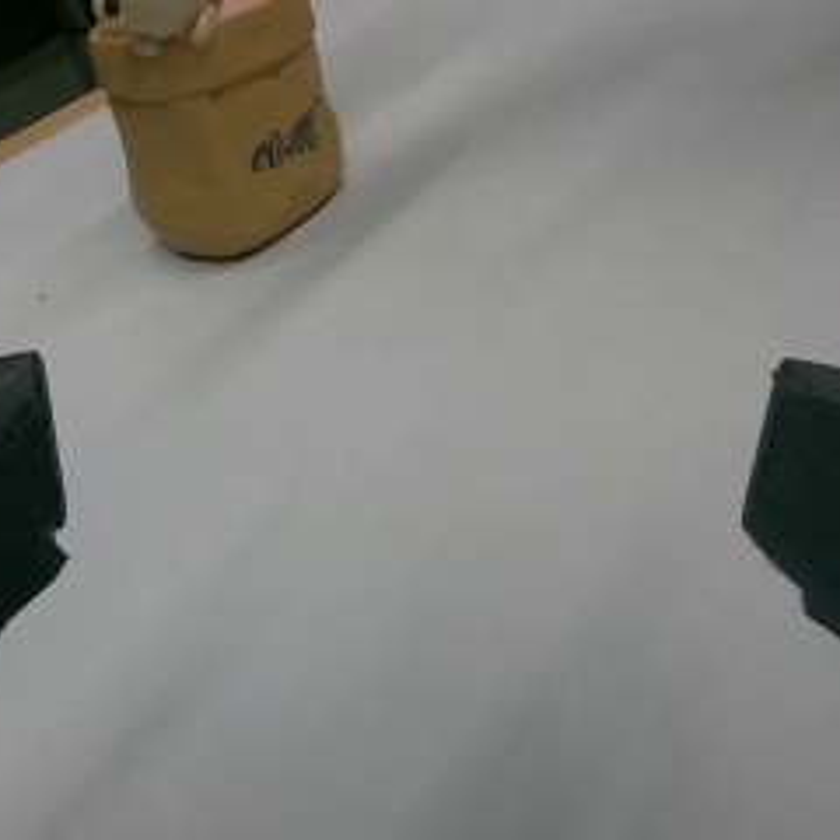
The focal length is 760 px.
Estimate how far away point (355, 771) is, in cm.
14.1
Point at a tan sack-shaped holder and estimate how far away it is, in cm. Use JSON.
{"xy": [222, 113], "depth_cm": 24.9}
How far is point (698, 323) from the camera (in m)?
0.21
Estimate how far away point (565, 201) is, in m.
0.27
